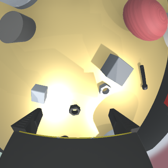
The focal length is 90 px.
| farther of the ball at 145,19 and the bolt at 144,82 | the bolt |
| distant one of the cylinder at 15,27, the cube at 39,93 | the cube |
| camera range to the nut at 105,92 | 6.5 inches |
